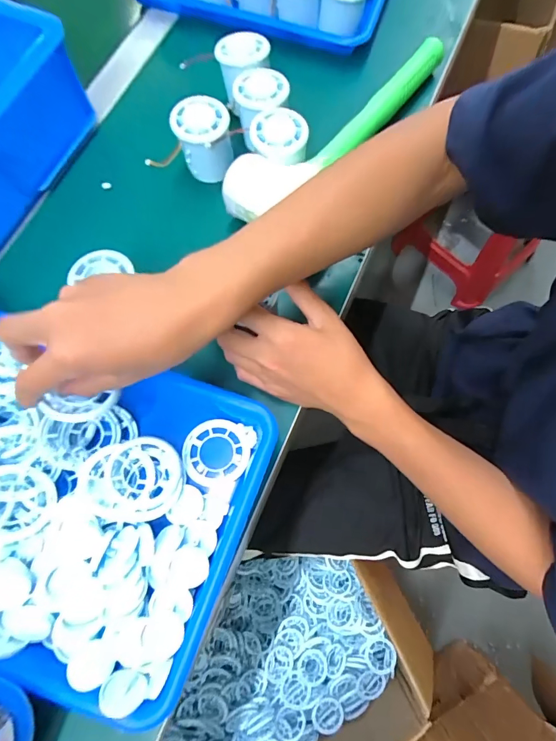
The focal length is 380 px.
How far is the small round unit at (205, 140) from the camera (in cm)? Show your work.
Edge pixels: (186, 97), (222, 181)
Physical size ~ 9.7 cm
Size in the image = sqrt((222 - 186)**2 + (181 - 97)**2) = 91 px
Depth = focal length * physical size / size in the image = 380 * 9.7 / 91 = 40.5 cm
